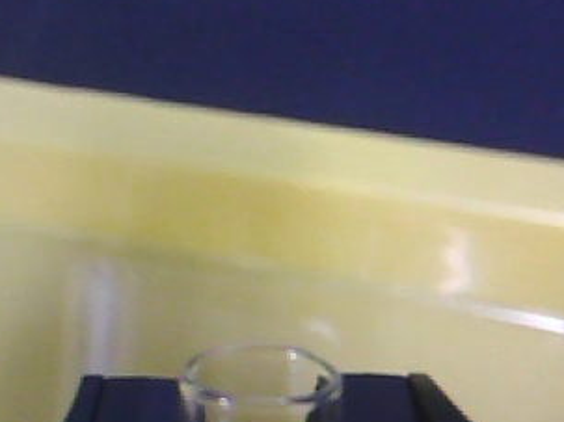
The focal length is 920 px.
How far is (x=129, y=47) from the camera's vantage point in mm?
258

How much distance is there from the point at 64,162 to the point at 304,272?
0.062 metres

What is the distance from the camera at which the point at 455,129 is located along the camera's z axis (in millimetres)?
245

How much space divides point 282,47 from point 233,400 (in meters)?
0.165

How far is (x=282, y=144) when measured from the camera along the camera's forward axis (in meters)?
0.206

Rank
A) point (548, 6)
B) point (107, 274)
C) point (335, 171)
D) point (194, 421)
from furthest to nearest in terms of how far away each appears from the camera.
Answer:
point (548, 6) → point (107, 274) → point (335, 171) → point (194, 421)

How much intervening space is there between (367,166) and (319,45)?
0.065 meters

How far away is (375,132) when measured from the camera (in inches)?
9.62

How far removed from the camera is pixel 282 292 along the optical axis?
221 mm

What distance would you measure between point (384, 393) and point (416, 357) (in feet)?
0.356

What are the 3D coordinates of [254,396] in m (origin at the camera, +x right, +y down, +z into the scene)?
(-0.003, 0.022, 0.107)

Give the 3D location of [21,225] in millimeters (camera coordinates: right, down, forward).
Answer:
(-66, 4, 231)

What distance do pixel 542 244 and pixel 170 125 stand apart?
3.39 inches

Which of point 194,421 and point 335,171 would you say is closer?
point 194,421

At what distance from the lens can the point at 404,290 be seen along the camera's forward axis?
0.714 feet

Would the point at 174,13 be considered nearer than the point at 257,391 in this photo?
No

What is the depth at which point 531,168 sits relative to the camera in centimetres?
20.3

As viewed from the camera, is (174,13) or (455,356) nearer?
(455,356)

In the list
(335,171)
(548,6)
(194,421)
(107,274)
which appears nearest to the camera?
(194,421)

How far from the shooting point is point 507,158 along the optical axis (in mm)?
205

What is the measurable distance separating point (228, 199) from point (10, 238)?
62mm

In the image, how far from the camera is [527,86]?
249mm

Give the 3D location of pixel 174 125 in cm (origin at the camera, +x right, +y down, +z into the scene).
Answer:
(-2.5, -1.9, 20.8)
